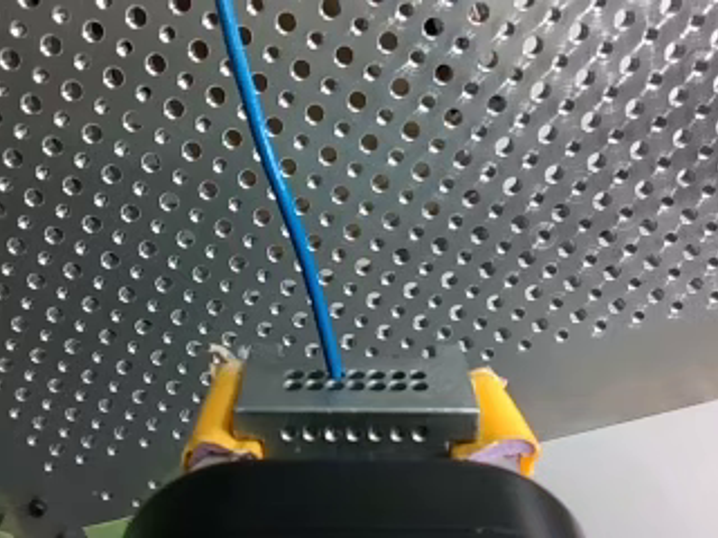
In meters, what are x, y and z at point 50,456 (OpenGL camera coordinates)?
(-0.178, -0.108, -0.385)

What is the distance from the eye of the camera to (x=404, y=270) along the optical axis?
1.125ft

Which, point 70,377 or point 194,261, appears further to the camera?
point 70,377

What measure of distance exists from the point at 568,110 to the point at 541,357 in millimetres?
132

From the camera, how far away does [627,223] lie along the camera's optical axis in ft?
1.11

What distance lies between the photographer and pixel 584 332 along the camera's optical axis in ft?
1.19

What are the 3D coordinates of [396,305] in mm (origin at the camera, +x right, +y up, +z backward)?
(19, -19, -352)

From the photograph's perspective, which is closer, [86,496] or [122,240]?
[122,240]

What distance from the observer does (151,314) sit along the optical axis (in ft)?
1.15

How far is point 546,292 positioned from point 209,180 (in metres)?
0.18

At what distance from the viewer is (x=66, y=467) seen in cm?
38.9

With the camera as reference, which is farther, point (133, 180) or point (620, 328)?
point (620, 328)

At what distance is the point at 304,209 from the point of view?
331 mm

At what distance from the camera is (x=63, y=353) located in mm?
357

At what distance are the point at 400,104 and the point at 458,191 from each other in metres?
0.05

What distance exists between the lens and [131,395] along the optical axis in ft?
1.21

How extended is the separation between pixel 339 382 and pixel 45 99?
25.0 centimetres

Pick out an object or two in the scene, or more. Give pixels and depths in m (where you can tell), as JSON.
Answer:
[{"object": "connector", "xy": [357, 388], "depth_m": 0.115}, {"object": "cable", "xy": [290, 216]}]
